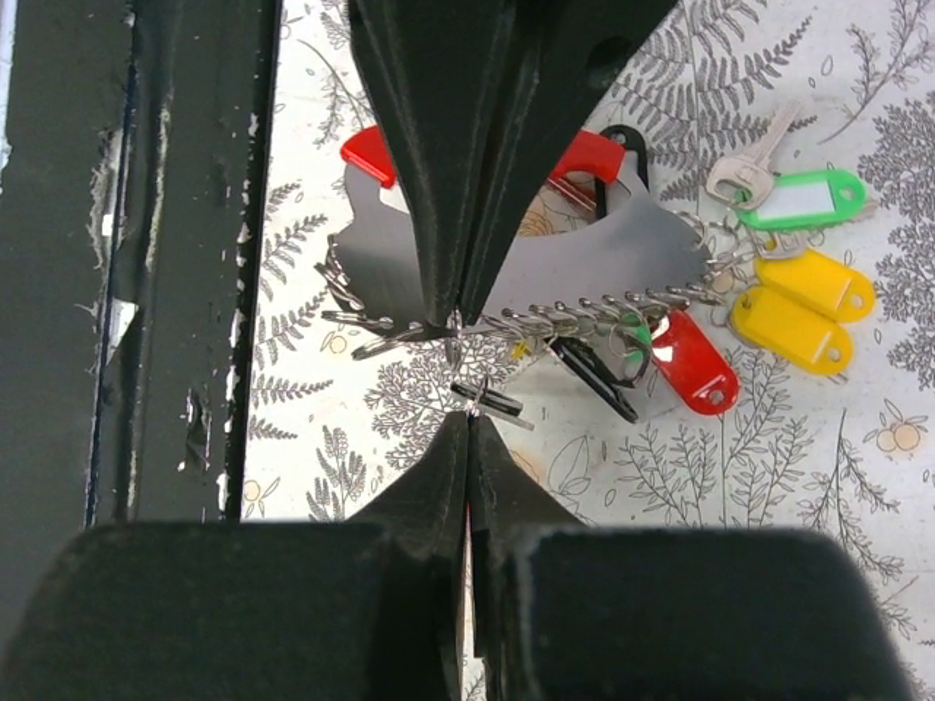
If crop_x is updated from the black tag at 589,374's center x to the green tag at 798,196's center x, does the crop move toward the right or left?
right

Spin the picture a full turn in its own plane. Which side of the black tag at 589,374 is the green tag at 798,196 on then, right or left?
right

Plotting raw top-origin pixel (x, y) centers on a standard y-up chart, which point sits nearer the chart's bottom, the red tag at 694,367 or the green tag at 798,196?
the green tag

